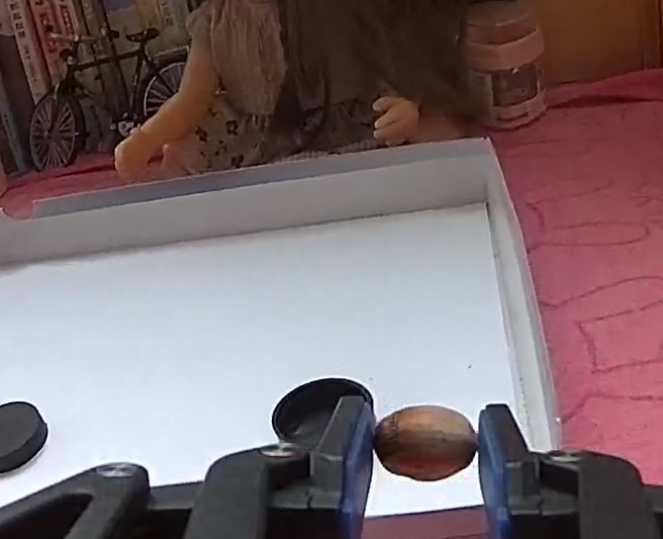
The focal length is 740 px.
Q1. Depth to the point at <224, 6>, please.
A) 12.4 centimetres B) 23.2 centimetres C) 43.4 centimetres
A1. C

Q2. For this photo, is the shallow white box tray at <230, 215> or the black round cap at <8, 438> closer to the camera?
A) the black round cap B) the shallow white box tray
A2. A

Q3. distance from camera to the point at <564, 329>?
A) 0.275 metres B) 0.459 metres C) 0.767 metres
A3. A

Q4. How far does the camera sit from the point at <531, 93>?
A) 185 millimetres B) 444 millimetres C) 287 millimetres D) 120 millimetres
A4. B

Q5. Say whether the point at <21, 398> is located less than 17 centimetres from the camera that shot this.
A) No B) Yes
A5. A

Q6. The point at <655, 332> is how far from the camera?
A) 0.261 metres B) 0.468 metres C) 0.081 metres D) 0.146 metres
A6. A

